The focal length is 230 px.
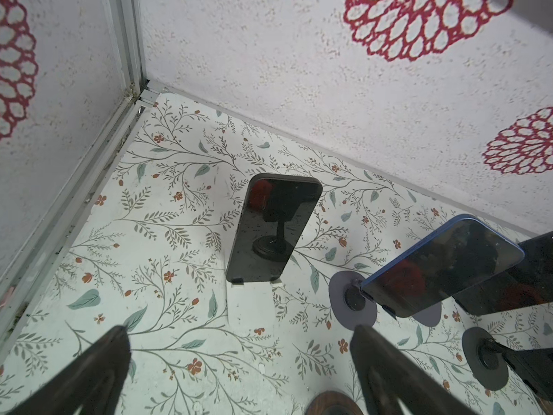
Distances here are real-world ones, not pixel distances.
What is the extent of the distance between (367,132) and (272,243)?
323 mm

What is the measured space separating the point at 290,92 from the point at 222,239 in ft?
0.87

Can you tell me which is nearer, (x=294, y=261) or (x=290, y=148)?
(x=294, y=261)

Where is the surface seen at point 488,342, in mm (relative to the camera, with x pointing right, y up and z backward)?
(339, -204, -426)

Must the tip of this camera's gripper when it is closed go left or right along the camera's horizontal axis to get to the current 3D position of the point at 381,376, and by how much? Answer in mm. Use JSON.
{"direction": "right", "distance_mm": 47}

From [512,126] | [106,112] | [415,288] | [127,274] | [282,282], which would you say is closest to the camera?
[127,274]

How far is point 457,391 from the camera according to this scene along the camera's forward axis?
37.7 cm

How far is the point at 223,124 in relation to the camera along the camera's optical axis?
41.9cm

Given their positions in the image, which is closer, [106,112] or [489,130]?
[106,112]

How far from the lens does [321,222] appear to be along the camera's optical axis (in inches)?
16.18

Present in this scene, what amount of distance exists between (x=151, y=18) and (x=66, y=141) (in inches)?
8.75

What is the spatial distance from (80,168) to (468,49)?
0.58 m

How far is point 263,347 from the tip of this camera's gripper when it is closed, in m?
0.24

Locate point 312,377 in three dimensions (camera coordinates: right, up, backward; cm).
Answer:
(4.4, -20.5, -30.9)

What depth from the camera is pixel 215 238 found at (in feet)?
1.09

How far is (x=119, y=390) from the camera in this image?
0.257 ft

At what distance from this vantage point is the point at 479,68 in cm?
36.5

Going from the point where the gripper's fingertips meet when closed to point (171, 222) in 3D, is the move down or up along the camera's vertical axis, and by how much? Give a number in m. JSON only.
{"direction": "up", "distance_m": 0.029}

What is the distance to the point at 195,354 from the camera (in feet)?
0.88

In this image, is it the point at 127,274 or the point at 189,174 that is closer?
the point at 127,274

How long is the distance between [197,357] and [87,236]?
0.655ft

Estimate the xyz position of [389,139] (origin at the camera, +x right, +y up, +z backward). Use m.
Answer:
(0.211, 0.122, -0.474)

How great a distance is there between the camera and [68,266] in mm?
252

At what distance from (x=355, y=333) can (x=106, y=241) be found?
0.31 meters

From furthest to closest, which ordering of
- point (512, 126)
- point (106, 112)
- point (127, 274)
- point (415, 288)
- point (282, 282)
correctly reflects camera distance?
point (512, 126)
point (106, 112)
point (282, 282)
point (415, 288)
point (127, 274)

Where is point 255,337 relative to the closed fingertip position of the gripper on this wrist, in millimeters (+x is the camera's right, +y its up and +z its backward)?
(-17, -108, -205)

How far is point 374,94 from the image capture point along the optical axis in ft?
1.32
